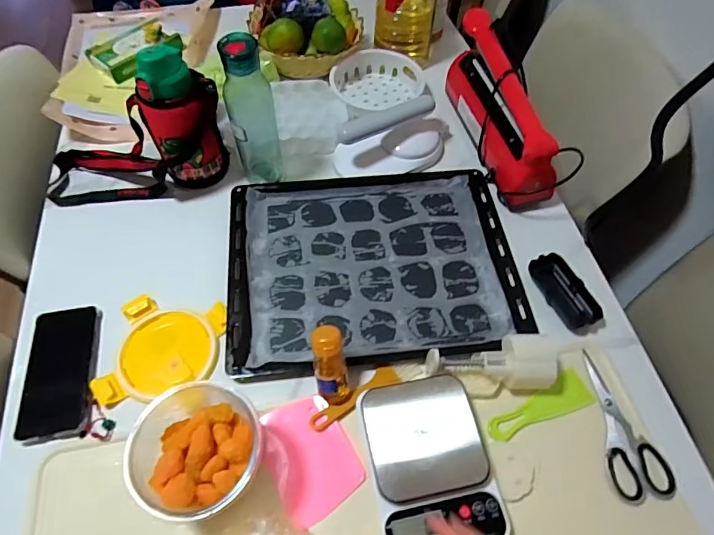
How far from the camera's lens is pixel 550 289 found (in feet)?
2.096

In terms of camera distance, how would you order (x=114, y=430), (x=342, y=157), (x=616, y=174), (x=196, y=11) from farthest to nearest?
(x=196, y=11)
(x=616, y=174)
(x=342, y=157)
(x=114, y=430)

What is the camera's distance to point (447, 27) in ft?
3.057

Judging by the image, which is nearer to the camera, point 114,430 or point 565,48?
point 114,430

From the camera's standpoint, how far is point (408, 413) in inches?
20.76

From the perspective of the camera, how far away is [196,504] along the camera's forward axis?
17.32 inches

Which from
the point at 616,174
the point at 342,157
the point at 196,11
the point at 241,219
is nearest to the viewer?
the point at 241,219

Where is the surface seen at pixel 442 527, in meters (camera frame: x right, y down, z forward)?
(0.075, 0.227, 0.406)

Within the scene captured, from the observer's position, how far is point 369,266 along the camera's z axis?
66.1cm

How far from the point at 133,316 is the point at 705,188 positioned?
899mm

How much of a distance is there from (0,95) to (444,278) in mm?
724

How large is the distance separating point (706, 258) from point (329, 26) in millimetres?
707

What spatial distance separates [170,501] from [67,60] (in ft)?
2.745

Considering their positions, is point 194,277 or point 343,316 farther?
point 194,277

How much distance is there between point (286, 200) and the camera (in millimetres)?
719

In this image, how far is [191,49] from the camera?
0.872 meters

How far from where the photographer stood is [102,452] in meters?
0.528

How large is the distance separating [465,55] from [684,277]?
1.678ft

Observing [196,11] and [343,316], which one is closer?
[343,316]

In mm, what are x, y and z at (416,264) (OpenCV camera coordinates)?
(85, -4, 665)

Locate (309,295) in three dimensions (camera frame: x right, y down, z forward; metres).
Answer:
(-0.064, 0.039, 0.635)

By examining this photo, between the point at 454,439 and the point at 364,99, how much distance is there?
604 millimetres

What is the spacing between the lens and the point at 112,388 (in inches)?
21.90
